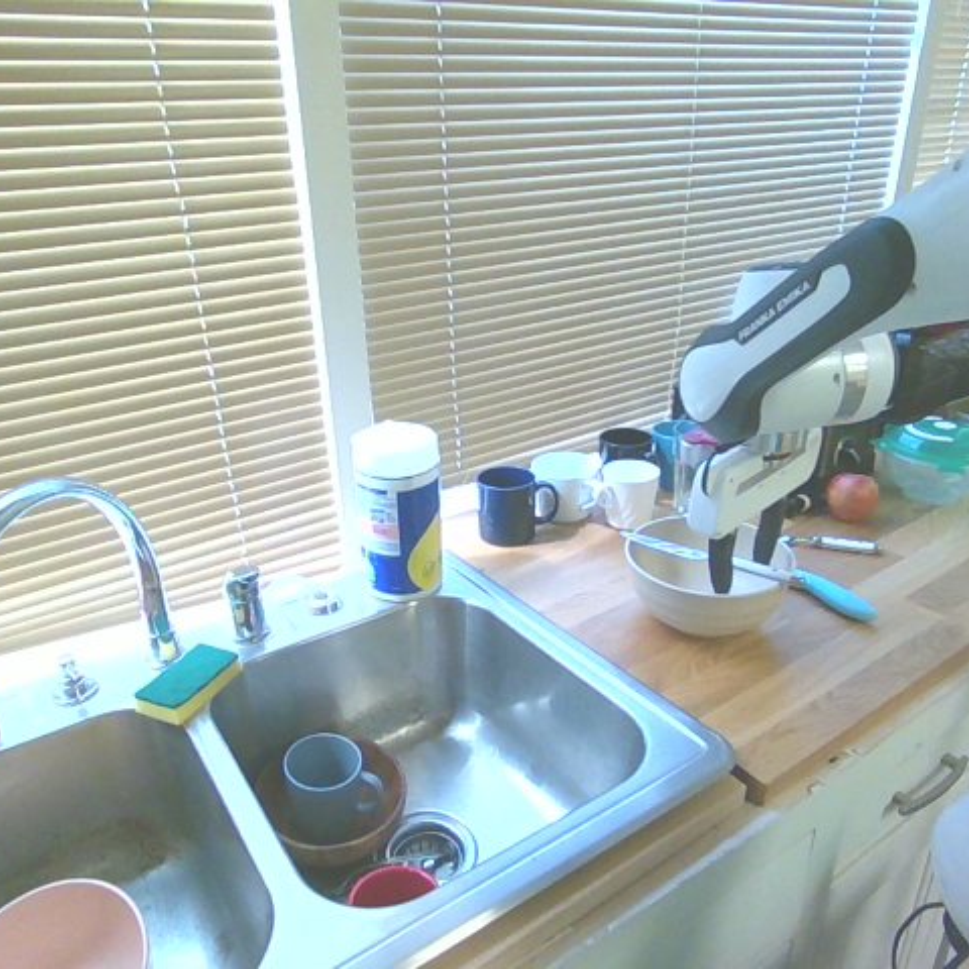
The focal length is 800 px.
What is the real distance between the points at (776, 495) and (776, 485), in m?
0.01
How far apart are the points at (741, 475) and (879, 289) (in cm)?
30.7
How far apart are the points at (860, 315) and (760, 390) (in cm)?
11.2
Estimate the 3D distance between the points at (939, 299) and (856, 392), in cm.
17.7
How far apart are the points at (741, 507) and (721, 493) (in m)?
0.05
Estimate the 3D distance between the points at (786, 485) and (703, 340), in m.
0.27
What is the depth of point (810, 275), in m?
0.55
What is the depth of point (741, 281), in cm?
75.1
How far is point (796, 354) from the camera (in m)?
0.57
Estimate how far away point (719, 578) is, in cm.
85.8
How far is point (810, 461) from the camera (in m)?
0.88
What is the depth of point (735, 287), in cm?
75.9
